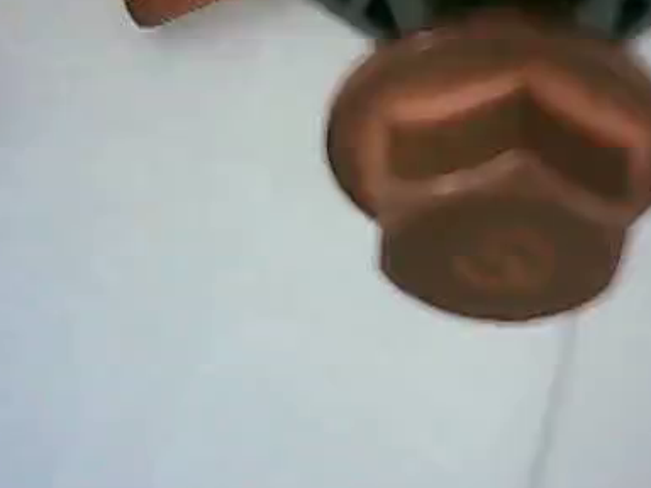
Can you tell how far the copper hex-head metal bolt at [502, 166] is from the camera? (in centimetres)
From where the picture was taken, the copper hex-head metal bolt at [502, 166] is about 6.2 cm away.
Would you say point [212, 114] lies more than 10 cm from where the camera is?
Yes
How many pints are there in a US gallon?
There are 8 pints in a US gallon.
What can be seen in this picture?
A blurry close-up shows a copper-coloured, bolt-like object with a flanged hexagonal head against a pale, plain background, with part of another brownish object at the top edge.
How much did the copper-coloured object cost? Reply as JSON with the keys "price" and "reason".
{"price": null, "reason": "The photo doesn't show what it cost."}
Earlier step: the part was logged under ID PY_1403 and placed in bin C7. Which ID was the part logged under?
The part was logged under ID PY_1403.
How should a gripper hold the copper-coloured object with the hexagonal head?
Firmly, by the flat sides of its head.
